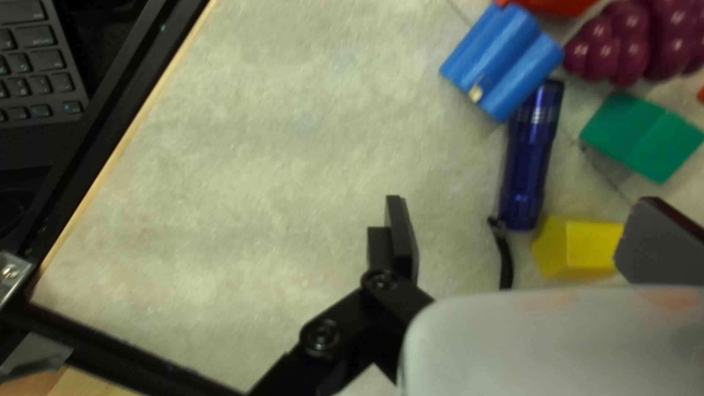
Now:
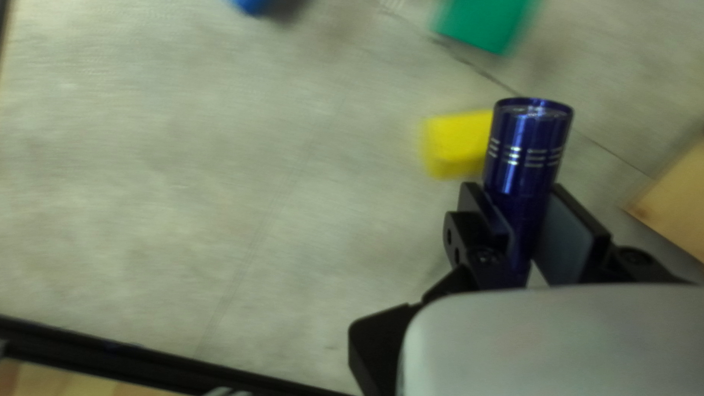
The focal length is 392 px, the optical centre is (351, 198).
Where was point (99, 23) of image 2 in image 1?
[284, 71]
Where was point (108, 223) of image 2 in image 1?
[213, 252]
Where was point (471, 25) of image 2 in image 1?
[646, 159]
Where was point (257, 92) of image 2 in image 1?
[404, 162]
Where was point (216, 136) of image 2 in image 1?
[350, 193]
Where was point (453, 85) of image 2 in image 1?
[583, 191]
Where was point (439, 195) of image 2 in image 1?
[531, 283]
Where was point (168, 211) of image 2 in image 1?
[275, 252]
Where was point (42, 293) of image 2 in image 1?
[119, 305]
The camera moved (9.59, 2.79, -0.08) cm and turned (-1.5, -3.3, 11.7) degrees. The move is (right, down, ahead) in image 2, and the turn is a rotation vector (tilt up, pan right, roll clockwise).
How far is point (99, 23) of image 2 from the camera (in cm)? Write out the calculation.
In image 1: (284, 71)
Lens distortion: small
Corrected for the turn = (284, 71) rotated by (1.5, 3.3, -11.7) degrees = (281, 75)
Shift in x = 281 − 99 = 182 px
Pixels from centre = 281 − 351 = -70 px
Depth = (focal length × move right − pixels from centre × move ahead) ÷ shift = (392 × 9.59 − (-70) × (-0.08)) ÷ 182 = (3759.28 − 5.6) ÷ 182 = 3753.68 ÷ 182 = 20.6 cm
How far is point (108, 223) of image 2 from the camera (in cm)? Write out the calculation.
In image 1: (213, 252)
Lens distortion: small
Corrected for the turn = (213, 252) rotated by (1.5, 3.3, -11.7) degrees = (251, 265)
Shift in x = 251 − 108 = 143 px
Pixels from centre = 251 − 351 = -100 px
Depth = (focal length × move right − pixels from centre × move ahead) ÷ shift = (392 × 9.59 − (-100) × (-0.08)) ÷ 143 = (3759.28 − 8) ÷ 143 = 3751.28 ÷ 143 = 26.2 cm
